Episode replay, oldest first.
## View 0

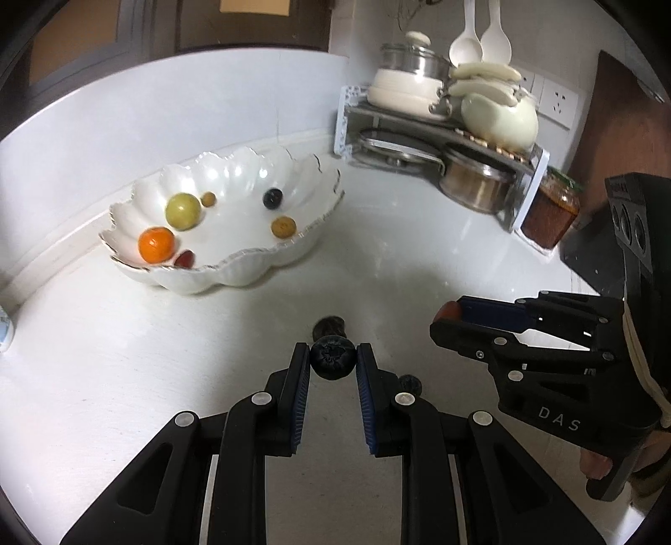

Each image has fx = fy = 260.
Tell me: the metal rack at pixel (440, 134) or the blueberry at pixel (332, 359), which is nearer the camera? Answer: The blueberry, I think.
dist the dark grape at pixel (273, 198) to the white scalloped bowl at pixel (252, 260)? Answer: My estimate is 0.168 m.
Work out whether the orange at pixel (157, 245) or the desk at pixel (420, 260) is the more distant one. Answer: My answer is the desk.
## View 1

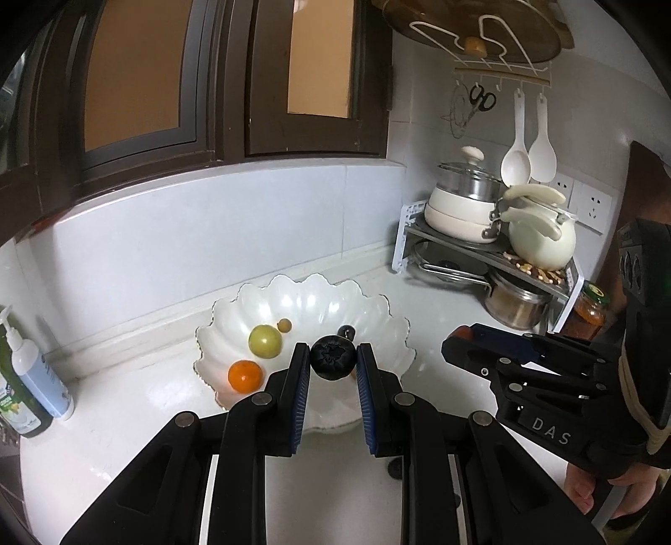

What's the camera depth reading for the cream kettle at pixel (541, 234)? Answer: Approximately 0.342 m.
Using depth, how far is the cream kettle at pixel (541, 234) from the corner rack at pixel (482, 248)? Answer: The distance is about 0.125 m.
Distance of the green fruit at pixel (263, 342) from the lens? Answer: I'd say 0.333 m.
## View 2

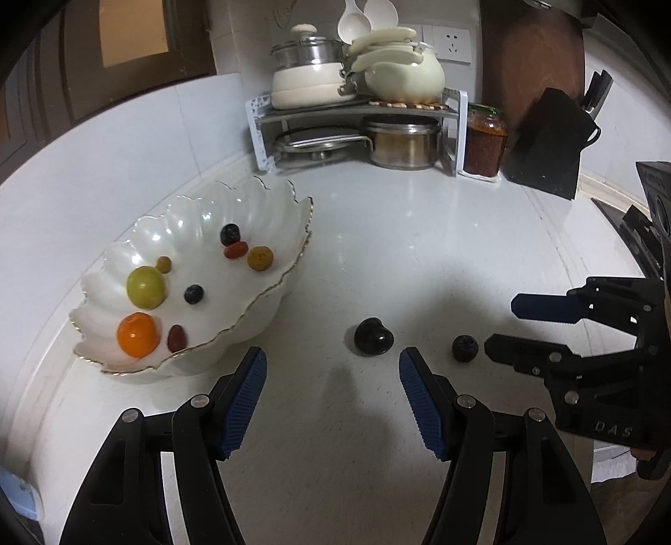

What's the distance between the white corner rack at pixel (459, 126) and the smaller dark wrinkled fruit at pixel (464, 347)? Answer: Best guess: 0.370 m.
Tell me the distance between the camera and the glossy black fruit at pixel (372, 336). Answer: About 0.181 m from the camera.
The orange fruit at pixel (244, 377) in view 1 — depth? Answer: Its depth is about 0.284 m.
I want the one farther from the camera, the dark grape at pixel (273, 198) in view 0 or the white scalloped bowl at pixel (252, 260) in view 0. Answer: That's the dark grape.
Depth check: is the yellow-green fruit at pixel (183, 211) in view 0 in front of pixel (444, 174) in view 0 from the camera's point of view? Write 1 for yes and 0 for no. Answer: 1
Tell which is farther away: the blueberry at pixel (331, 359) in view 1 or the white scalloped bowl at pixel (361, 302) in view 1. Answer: I think the white scalloped bowl.
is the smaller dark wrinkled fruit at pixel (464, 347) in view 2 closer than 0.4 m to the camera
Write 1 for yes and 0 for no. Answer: 1
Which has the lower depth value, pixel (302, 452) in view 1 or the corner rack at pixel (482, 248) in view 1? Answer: Closer: pixel (302, 452) in view 1
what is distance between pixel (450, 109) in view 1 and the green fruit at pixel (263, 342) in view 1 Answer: My estimate is 0.623 m.
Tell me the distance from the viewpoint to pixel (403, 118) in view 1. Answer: 0.500 m.
